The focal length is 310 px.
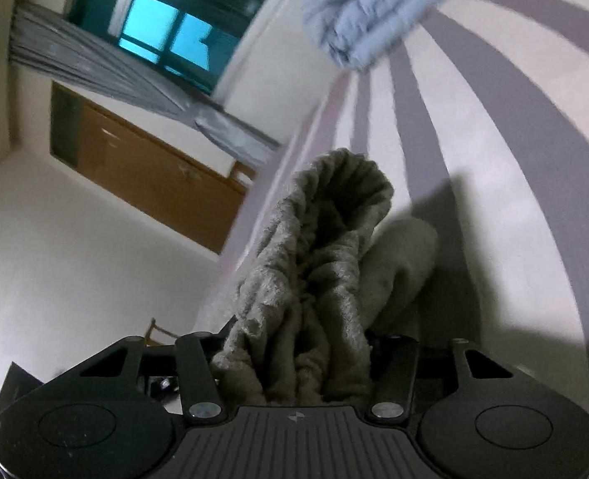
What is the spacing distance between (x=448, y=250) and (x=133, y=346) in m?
0.184

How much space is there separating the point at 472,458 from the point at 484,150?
213mm

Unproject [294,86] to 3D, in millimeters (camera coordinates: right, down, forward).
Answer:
(0, -831, 1540)

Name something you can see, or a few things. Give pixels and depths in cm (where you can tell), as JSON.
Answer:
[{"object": "wooden door", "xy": [143, 175], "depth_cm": 217.6}, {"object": "striped sheet", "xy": [504, 166], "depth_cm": 16.7}, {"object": "pants", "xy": [317, 258]}]

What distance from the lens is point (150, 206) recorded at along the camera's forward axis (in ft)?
7.932

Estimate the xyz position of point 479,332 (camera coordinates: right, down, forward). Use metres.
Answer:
(0.096, 0.048, 0.135)

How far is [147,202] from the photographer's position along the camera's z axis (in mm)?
2398

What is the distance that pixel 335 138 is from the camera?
55.9cm

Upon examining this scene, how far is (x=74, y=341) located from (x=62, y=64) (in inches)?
78.49

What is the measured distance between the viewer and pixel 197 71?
1.619 metres

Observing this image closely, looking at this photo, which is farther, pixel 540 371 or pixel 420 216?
pixel 420 216

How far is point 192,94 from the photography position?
164.6 cm

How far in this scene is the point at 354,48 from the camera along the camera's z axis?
0.591 metres

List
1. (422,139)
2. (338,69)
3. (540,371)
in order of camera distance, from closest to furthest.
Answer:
1. (540,371)
2. (422,139)
3. (338,69)

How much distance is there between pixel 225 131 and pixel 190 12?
773mm

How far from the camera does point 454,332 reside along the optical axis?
150mm

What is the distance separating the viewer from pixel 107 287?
83.77 inches

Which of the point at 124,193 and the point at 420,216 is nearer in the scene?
the point at 420,216
